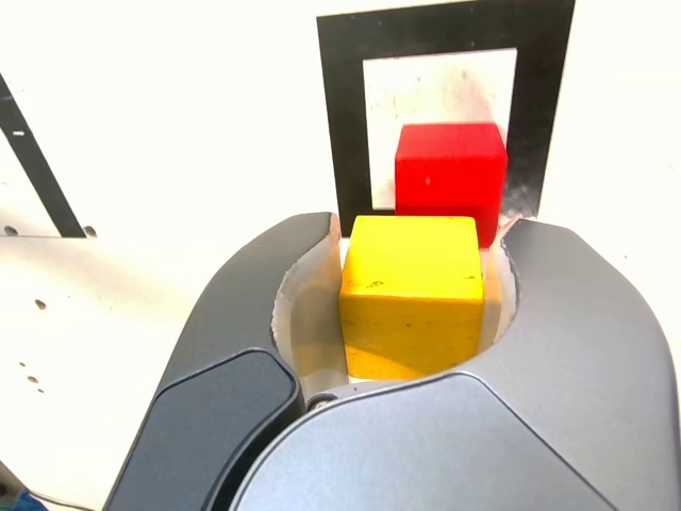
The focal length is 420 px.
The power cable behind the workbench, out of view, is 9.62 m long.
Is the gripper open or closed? The gripper is open, with a gap between its two fingers.
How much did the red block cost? Can't tell from the photo.
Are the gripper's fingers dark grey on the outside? Yes, they are.
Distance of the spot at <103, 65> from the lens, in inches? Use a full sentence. The photo places the spot at <103, 65> at a depth of 7.9 inches.
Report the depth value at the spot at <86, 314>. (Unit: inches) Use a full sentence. The distance from the camera to the spot at <86, 314> comes out to 12.4 inches.
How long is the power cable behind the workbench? The power cable is 9.62 m long.
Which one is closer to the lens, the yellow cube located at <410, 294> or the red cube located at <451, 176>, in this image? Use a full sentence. Measured from the camera, the closer of the yellow cube located at <410, 294> and the red cube located at <451, 176> is the yellow cube.
